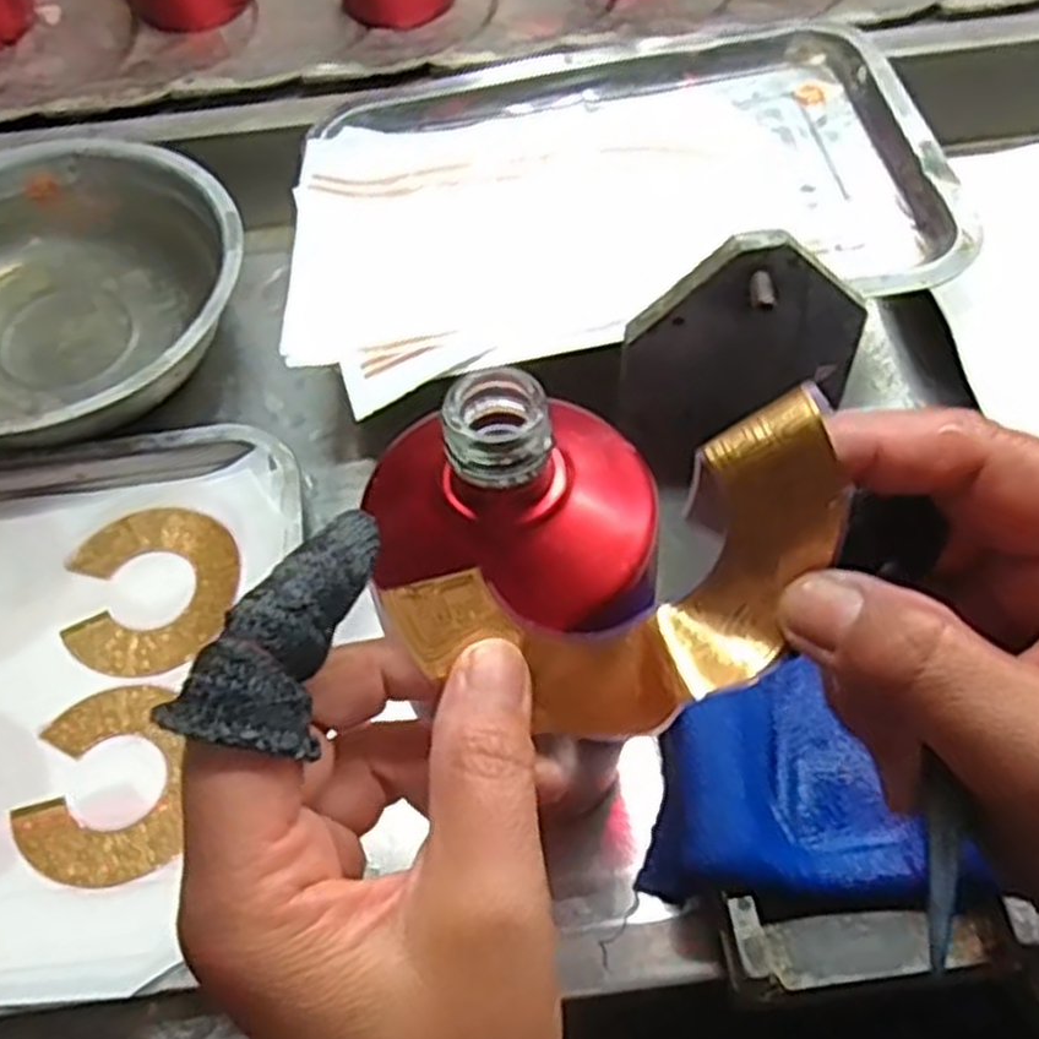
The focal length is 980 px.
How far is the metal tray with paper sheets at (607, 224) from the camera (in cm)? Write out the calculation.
Edge pixels: (280, 331), (957, 174)
Physical span ~ 34.3 cm
Apparent span = sqrt((957 - 280)**2 + (331 - 174)**2) = 695 px
Depth = focal length * physical span / apparent span = 980 * 34.3 / 695 = 48.4 cm
